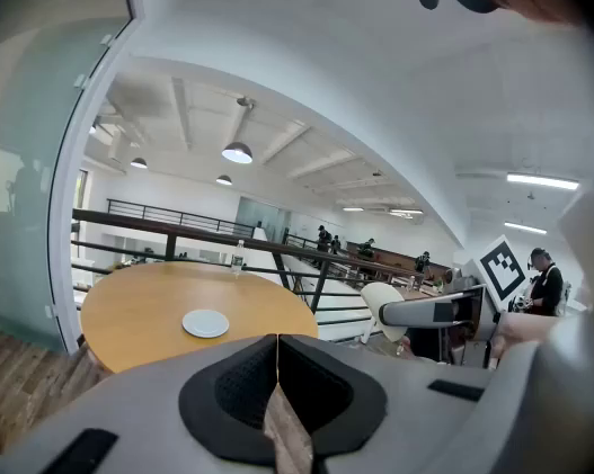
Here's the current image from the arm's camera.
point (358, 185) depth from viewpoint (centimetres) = 615
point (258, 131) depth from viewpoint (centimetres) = 461
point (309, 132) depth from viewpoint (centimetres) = 431
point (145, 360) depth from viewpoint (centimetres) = 25
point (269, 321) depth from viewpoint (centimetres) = 62
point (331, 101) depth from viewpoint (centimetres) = 145
